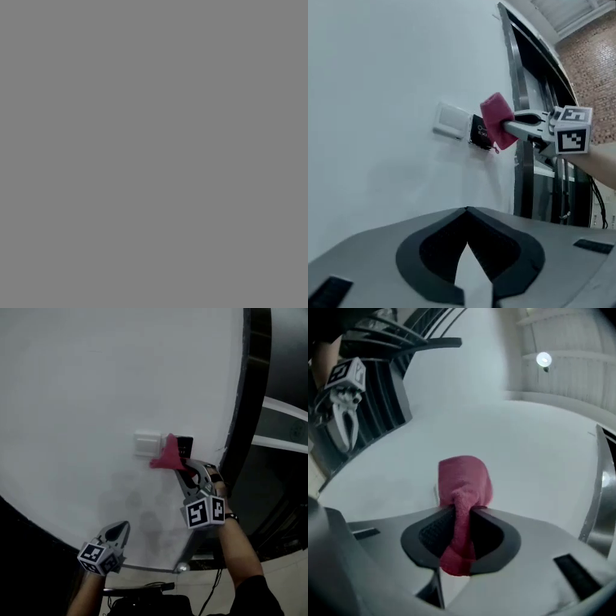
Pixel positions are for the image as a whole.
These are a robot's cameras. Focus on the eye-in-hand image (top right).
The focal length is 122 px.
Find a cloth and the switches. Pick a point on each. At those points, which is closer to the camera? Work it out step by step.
Cloth: at (496, 122), depth ≈ 27.7 cm
Switches: at (449, 122), depth ≈ 30.8 cm
Depths: 27.7 < 30.8
Answer: cloth
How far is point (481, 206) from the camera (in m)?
0.313
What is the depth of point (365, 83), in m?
0.219
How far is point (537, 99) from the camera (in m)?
1.171
